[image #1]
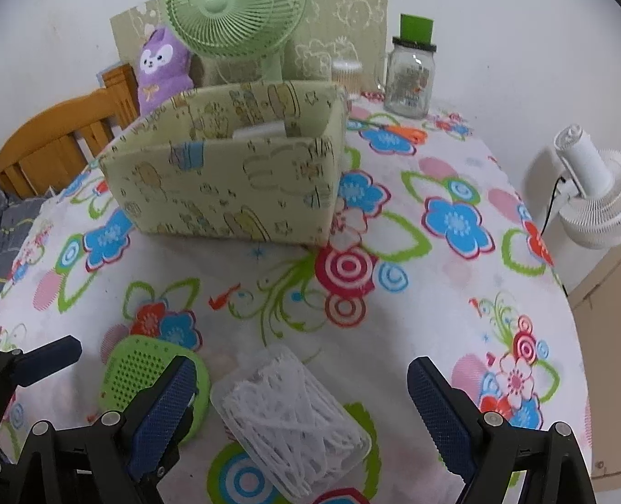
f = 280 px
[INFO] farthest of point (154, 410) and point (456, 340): Point (456, 340)
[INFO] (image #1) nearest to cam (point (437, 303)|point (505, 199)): Point (437, 303)
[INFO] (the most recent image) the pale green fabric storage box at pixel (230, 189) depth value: 19 cm
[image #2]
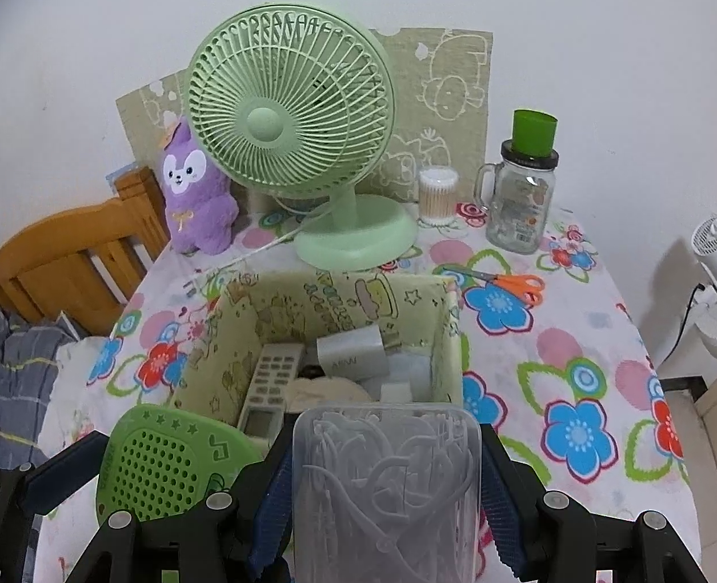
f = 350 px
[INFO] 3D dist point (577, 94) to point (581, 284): 30 cm
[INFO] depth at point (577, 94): 39 cm
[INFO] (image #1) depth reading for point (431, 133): 39 cm
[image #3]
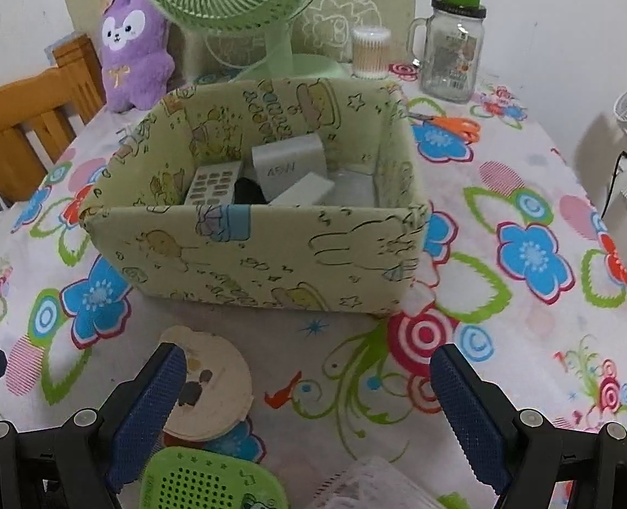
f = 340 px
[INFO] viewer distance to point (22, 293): 25 cm
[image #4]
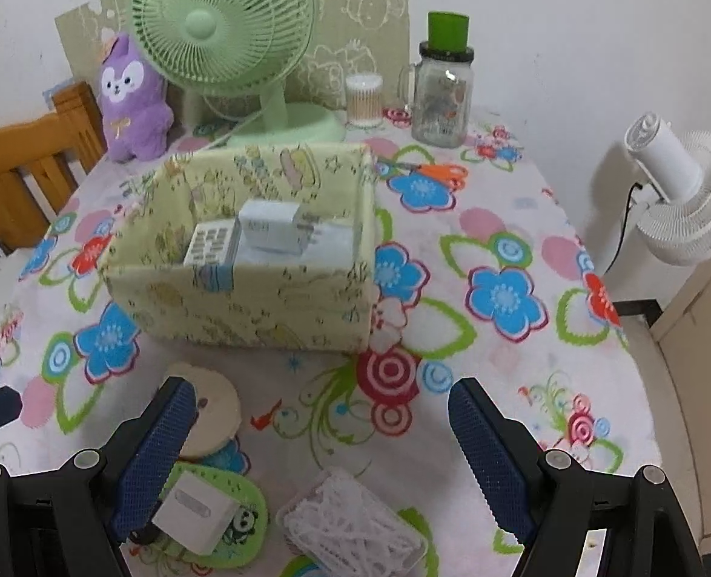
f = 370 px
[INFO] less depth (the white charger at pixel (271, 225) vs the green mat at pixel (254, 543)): The green mat
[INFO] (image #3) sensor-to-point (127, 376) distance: 20 cm
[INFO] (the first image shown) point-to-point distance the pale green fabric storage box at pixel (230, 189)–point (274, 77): 34 cm
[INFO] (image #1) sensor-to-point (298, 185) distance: 18 cm
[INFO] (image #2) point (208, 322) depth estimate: 27 cm
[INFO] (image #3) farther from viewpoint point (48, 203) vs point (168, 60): Point (168, 60)
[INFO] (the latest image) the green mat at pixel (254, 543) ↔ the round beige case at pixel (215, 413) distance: 10 cm
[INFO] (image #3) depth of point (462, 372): 9 cm
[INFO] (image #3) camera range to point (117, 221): 16 cm
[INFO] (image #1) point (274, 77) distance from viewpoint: 42 cm
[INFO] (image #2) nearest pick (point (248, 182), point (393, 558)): Point (393, 558)
